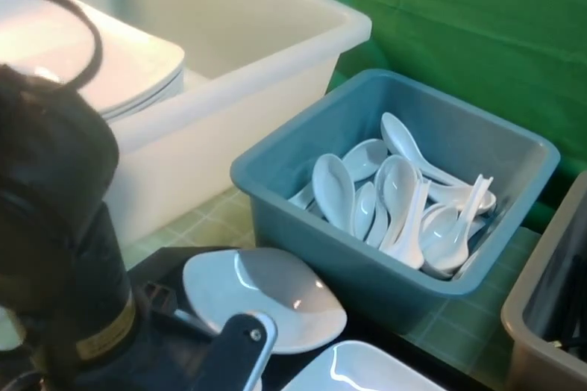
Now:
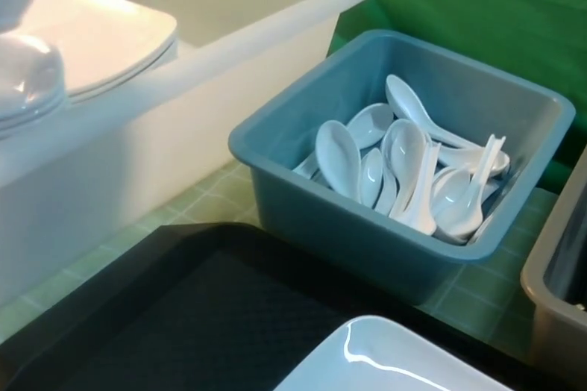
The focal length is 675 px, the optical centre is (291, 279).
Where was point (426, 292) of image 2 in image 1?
[411, 322]
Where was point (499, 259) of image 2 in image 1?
[482, 294]
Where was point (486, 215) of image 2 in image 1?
[472, 251]
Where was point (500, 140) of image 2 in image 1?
[487, 180]
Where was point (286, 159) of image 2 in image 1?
[284, 188]
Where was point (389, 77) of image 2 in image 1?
[385, 115]
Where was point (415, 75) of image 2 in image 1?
[410, 114]
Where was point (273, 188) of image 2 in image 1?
[269, 216]
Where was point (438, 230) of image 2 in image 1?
[426, 263]
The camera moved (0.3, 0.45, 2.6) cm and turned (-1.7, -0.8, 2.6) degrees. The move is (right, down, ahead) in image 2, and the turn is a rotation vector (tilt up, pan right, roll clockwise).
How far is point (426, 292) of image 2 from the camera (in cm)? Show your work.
Same point in image 1: (411, 322)
Lens distortion: small
Corrected for the turn = (411, 322) rotated by (1.7, 0.8, -2.6) degrees = (422, 296)
Disparity in x = 422 - 426 = -4 px, too small to triangulate
Depth: about 52.5 cm
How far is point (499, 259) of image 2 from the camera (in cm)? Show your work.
Same point in image 1: (482, 294)
Lens distortion: small
Corrected for the turn = (482, 294) rotated by (1.7, 0.8, -2.6) degrees = (492, 265)
Disparity in x = 492 - 499 = -7 px, too small to triangulate
Depth: about 59.4 cm
